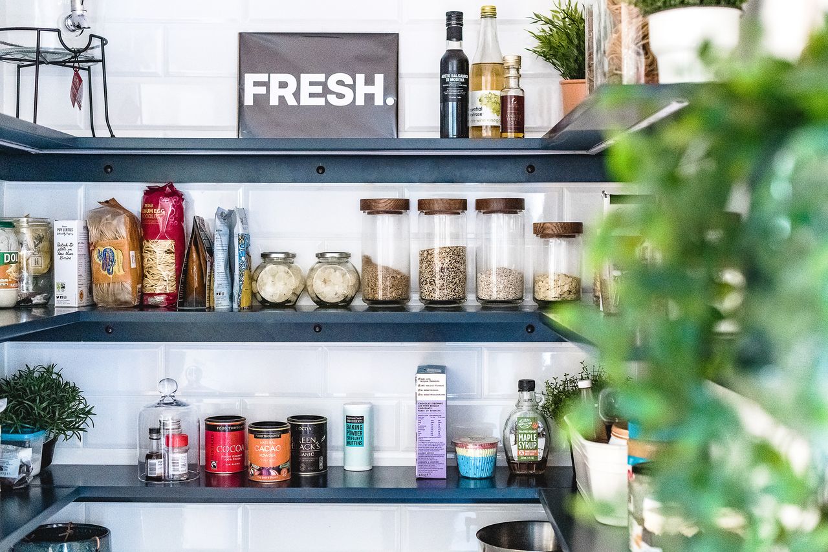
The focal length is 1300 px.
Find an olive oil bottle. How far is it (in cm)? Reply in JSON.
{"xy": [485, 79], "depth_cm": 269.3}
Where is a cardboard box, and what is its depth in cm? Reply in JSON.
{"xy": [431, 422], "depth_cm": 268.3}
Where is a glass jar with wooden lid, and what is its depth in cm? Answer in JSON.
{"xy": [386, 251], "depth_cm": 272.0}
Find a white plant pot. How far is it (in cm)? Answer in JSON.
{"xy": [600, 477], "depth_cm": 233.6}
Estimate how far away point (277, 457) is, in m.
2.68
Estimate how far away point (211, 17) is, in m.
2.83
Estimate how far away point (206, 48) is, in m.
2.83
